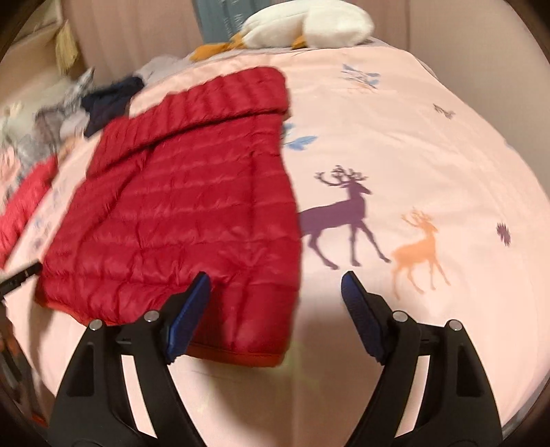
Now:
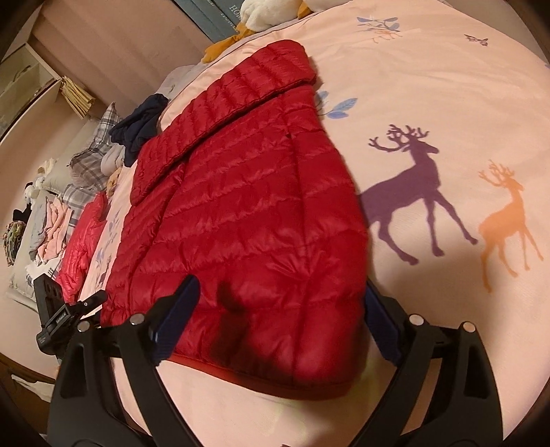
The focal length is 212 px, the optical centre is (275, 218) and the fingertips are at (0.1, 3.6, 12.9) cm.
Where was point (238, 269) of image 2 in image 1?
[191, 252]
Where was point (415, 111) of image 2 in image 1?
[363, 159]
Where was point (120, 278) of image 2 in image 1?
[63, 245]
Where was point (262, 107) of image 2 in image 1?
[234, 122]
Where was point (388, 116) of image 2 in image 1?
[338, 157]
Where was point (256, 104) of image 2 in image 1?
[229, 118]
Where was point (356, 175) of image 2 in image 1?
[300, 198]
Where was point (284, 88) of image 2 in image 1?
[257, 112]
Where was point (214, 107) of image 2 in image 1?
[192, 108]
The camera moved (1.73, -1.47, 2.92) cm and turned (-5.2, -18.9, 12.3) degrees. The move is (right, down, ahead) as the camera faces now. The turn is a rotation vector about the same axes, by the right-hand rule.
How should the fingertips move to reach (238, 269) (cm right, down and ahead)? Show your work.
Same point in image 1: (191, 252)
Lens distortion: too large to triangulate
Estimated depth ≈ 13.0 cm
Right of the camera = (x - centre x) × depth / focal length = (238 - 275) × 13.0 / 212 = -2.3 cm
Down from the camera = (y - centre y) × depth / focal length = (269 - 218) × 13.0 / 212 = 3.1 cm
Offset = (right, down, depth) - fingertips = (-2.3, 3.1, 13.0) - (0.1, 3.6, 12.9) = (-2.4, -0.5, 0.1) cm
Is that point where the fingertips would close? maybe
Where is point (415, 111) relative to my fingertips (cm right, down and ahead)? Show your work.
Same point in image 1: (363, 159)
Lens distortion: too large to triangulate
Estimated depth ≈ 13.7 cm
Right of the camera ≈ 12.2 cm
Down from the camera ≈ -9.3 cm
Offset = (right, down, depth) - fingertips = (12.2, -9.3, 13.7) - (0.1, 3.6, 12.9) = (12.1, -12.9, 0.8) cm
Is that point where the fingertips would close? no
